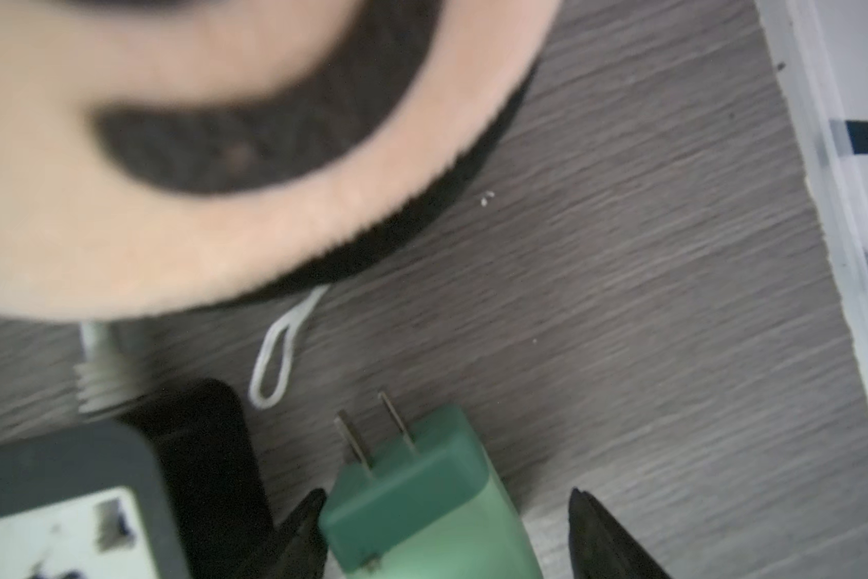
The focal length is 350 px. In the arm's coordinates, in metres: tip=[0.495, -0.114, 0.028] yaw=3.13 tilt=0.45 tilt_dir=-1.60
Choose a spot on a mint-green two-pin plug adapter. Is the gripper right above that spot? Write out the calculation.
Mint-green two-pin plug adapter: at (432, 507)
Spot straight below the gripper: (456, 508)
Offset right in the image ≈ -0.006 m
Offset up in the image ≈ 0.008 m
Image right, in the arm's axes = (cos(yaw), sin(yaw)) = (cos(3.13), sin(3.13)) = (-1.000, 0.012)
Image up, in the arm's axes = (-sin(yaw), cos(yaw)) = (-0.012, -1.000)
Move = offset right × image right + offset up × image up = -0.006 × (-1.000, 0.012) + 0.008 × (-0.012, -1.000) = (0.006, -0.008) m
New position = tip + move = (0.495, -0.114) + (0.006, -0.008) = (0.501, -0.122) m
Distance to move = √(0.006² + (-0.008)²) = 0.010 m
Lined up (within 0.02 m)? 0.010 < 0.02, so yes
